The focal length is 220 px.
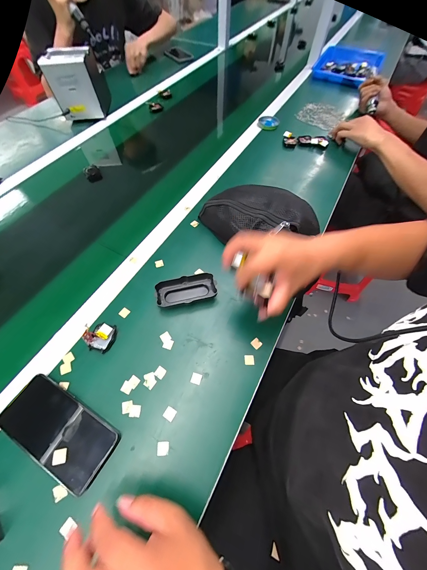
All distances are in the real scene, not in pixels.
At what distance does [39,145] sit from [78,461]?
2.718 ft

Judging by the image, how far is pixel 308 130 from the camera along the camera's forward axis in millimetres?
749

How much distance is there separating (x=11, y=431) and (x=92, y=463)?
123mm

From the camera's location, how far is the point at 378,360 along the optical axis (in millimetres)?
275

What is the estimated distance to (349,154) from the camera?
0.656 metres

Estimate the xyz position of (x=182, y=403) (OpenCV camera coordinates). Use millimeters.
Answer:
(-48, 181, 338)

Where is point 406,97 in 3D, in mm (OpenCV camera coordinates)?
(1562, -1517, 1788)

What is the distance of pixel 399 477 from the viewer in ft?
0.590

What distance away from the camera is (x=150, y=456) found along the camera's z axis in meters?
0.307

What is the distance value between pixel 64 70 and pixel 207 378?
3.000 ft

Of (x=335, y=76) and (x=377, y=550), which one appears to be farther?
(x=335, y=76)

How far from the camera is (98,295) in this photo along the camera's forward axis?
0.419m

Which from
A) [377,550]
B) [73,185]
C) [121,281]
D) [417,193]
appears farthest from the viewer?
[73,185]

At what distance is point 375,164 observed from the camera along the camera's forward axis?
0.775 m

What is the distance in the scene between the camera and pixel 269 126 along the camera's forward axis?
718 mm

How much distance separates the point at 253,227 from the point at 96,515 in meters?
0.444

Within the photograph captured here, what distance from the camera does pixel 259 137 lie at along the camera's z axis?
2.232ft

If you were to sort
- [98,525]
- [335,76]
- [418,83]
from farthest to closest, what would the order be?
[418,83] > [335,76] > [98,525]

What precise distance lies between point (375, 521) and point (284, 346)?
1.036 meters

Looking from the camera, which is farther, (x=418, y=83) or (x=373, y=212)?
(x=418, y=83)

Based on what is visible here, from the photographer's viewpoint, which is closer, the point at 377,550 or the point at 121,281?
the point at 377,550

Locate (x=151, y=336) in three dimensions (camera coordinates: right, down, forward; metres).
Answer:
(-0.108, 0.090, 0.385)

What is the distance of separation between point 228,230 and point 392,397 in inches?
13.83
